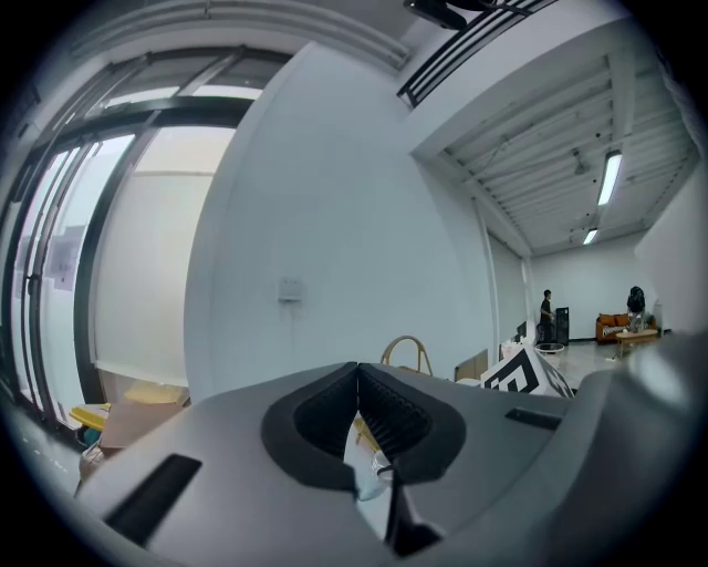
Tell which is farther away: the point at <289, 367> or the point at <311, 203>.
The point at <311, 203> sits farther back.
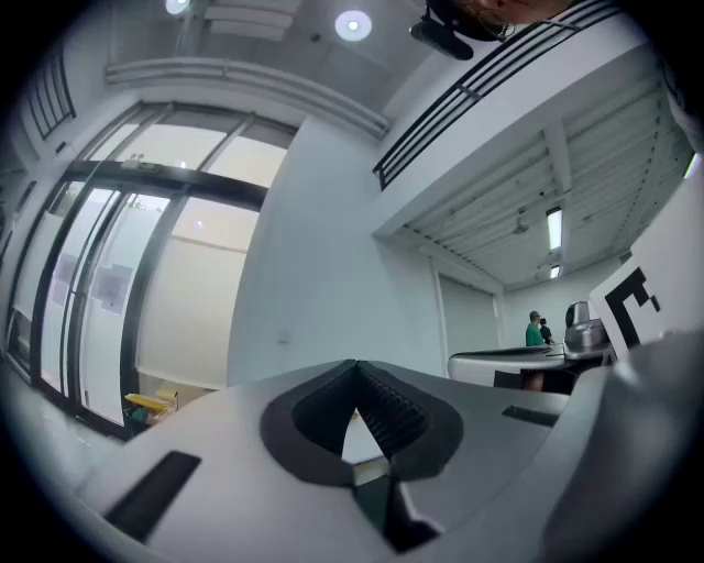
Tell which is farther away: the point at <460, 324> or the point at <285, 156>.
The point at <460, 324> sits farther back.
